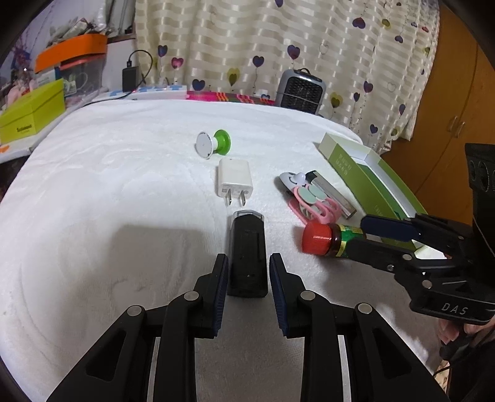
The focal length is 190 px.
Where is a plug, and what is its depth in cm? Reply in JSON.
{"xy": [234, 173], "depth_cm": 18.6}
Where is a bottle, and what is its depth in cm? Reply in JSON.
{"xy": [327, 240], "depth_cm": 14.4}
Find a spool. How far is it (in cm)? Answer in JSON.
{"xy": [208, 145], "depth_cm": 21.1}
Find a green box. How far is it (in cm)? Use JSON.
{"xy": [361, 161], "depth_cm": 35.4}
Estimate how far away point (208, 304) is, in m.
0.074
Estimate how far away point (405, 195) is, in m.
0.268
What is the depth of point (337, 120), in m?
0.759
